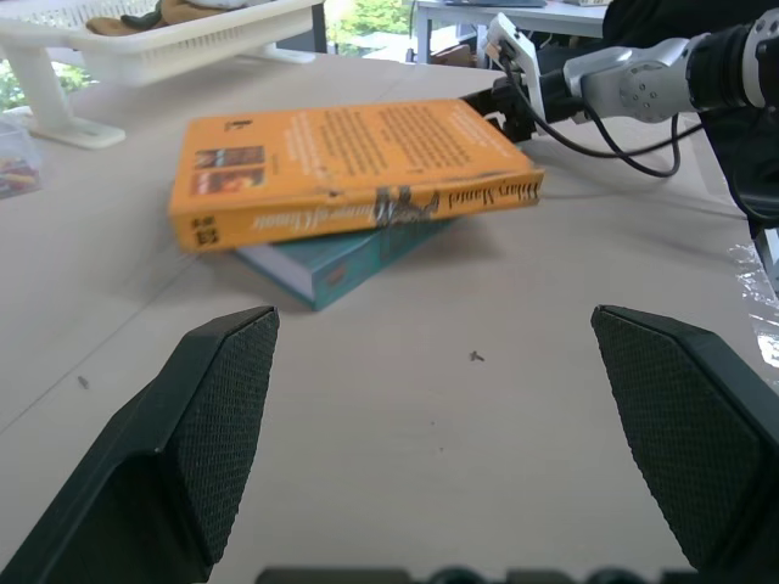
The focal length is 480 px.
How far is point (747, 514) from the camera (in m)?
0.061
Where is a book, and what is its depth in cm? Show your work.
Location: (269, 177)
Edges: (174, 188), (518, 150)
Size in pixels = sqrt((518 - 174)^2 + (188 - 150)^2) = 346 px
Physical size ≈ 21.5 cm
Distance from the camera = focal length * physical size / size in pixels = 480 * 21.5 / 346 = 29.8 cm
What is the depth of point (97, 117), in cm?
52.8
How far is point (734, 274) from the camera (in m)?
0.328
